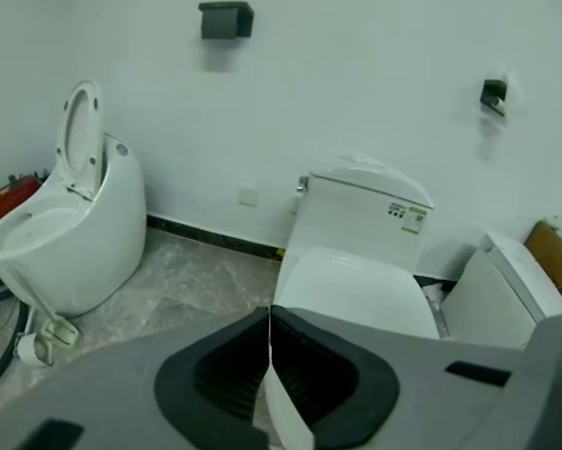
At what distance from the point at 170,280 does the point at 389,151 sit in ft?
3.602

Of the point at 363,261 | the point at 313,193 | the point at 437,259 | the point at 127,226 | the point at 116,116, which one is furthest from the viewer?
the point at 437,259

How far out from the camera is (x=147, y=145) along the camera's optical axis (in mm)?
804

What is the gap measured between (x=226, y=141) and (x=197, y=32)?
472 mm

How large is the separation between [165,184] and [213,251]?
17.31 inches

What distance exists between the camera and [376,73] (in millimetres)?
576

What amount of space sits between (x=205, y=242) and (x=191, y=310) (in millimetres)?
423

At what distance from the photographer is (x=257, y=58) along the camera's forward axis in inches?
23.08

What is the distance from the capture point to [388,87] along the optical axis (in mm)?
598

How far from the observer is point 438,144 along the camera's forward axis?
681 mm

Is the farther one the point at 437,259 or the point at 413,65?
the point at 437,259

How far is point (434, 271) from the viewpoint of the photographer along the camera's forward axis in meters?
1.038

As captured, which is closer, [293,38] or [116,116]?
[293,38]

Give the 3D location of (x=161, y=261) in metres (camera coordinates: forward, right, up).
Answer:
(0.892, -0.592, -0.195)

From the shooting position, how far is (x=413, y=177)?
0.770m

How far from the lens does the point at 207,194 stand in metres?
0.918

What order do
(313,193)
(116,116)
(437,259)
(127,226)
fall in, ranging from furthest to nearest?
(437,259)
(116,116)
(127,226)
(313,193)

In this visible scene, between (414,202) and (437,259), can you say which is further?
(437,259)

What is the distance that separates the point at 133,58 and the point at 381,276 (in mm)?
1251

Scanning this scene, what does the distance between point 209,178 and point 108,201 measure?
1.464ft

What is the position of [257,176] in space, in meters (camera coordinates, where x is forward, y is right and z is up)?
(0.841, -0.098, 0.212)

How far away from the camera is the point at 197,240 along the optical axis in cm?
107.3

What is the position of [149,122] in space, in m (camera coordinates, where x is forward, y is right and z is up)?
(0.740, -0.608, 0.477)
